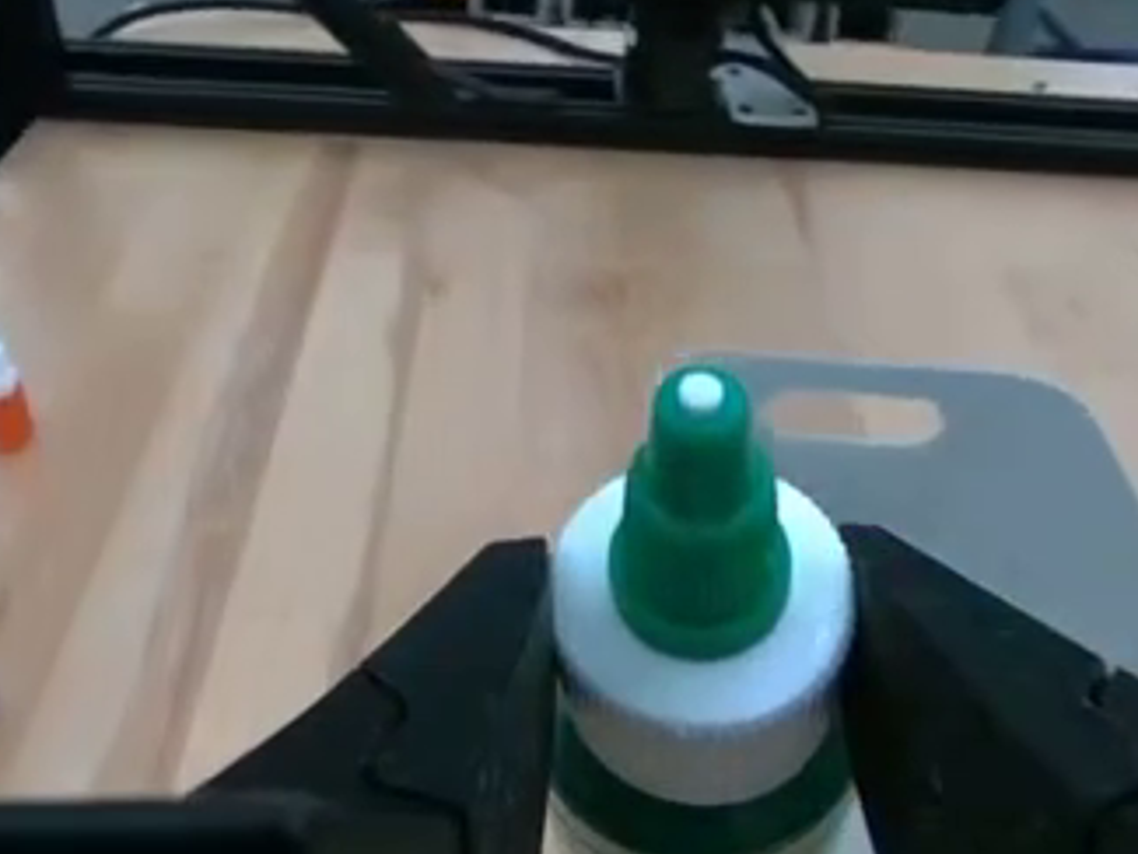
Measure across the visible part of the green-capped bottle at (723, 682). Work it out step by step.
Real span: about 2.2 cm
Endpoints: (565, 682), (835, 682)
Apparent span = 835 - 565 = 270 px
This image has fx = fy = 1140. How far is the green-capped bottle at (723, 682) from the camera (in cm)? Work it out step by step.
Distance from the camera = focal length * real span / apparent span = 1140 * 2.2 / 270 = 9.3 cm
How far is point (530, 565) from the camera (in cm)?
9.5
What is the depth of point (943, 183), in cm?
64.5
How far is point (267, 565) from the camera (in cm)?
38.1
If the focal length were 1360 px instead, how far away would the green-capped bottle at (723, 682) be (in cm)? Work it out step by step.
Distance from the camera = focal length * real span / apparent span = 1360 * 2.2 / 270 = 11.1 cm
